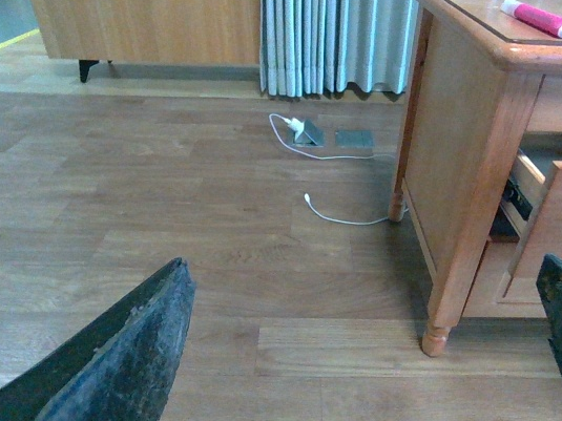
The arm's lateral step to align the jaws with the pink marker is 0.22 m right.
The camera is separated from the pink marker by 0.42 m.
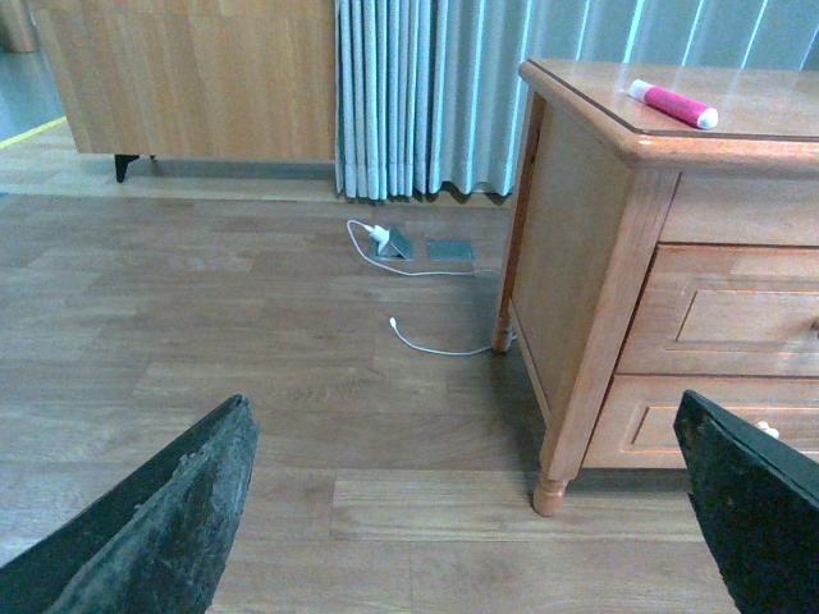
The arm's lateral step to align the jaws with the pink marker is 0.22 m right.
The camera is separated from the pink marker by 0.39 m.
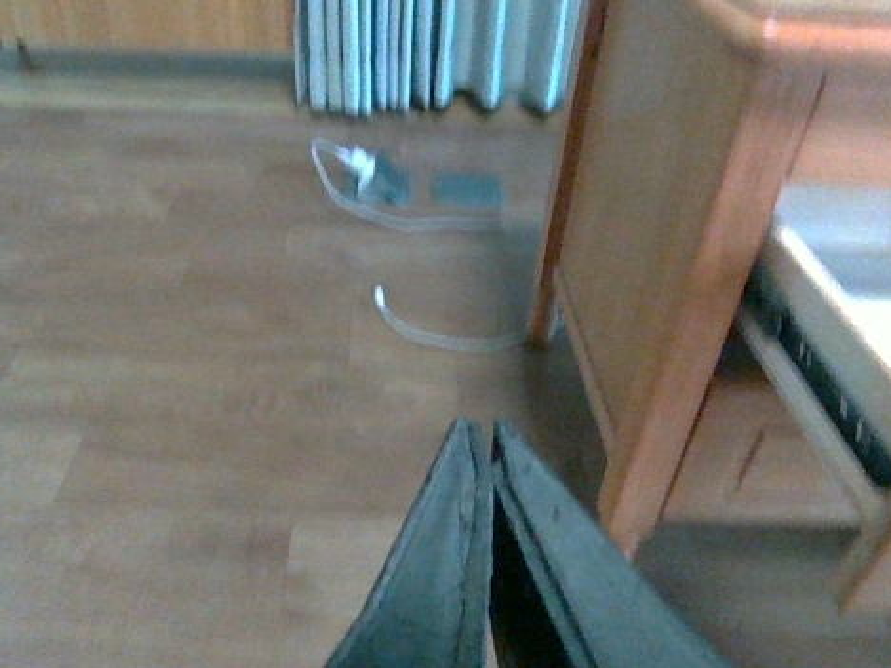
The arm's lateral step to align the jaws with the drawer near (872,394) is 0.22 m right.
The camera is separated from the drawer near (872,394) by 0.37 m.
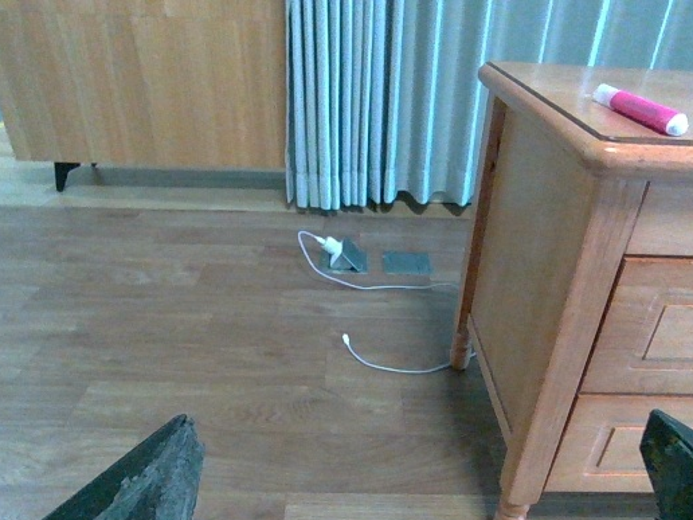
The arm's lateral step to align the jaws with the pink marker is 0.22 m right.
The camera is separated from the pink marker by 0.40 m.
